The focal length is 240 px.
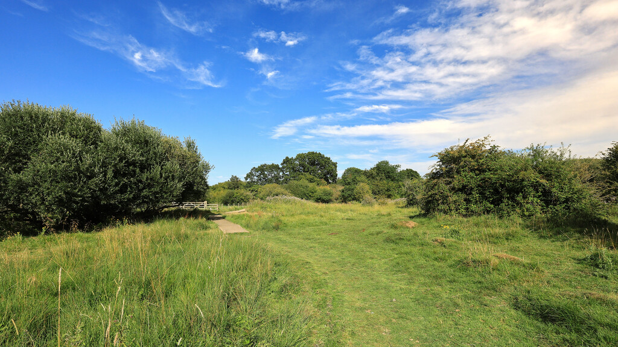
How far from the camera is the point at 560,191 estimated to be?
372 inches

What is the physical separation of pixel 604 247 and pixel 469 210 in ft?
20.2

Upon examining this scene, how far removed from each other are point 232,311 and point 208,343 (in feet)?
2.34

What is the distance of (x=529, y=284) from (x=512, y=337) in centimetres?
187

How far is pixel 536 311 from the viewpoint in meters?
3.86

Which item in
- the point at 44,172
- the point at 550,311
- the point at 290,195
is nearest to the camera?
the point at 550,311

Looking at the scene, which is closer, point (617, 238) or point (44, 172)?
point (617, 238)

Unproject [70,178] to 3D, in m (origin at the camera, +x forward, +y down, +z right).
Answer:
(11.54, 0.22, -11.48)

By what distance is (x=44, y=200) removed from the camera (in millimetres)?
11383

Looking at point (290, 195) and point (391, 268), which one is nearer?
point (391, 268)

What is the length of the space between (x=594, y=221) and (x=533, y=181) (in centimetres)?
281

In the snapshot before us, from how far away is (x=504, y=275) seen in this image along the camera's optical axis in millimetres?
5211

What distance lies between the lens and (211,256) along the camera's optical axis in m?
5.20

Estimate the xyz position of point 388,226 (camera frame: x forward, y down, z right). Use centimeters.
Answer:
(1213, 271, 406)

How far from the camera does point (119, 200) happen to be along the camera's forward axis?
1375 centimetres

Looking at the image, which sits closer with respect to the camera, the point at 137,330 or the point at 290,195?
the point at 137,330

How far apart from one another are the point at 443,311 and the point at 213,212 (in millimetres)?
29379

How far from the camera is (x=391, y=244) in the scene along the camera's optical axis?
356 inches

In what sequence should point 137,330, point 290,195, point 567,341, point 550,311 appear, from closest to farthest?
point 137,330 < point 567,341 < point 550,311 < point 290,195

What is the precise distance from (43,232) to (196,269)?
1157 centimetres

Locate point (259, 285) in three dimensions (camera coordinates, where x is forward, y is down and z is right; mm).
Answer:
(4582, 2144, -954)

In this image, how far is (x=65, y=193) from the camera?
11.3 m

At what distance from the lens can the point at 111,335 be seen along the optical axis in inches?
104
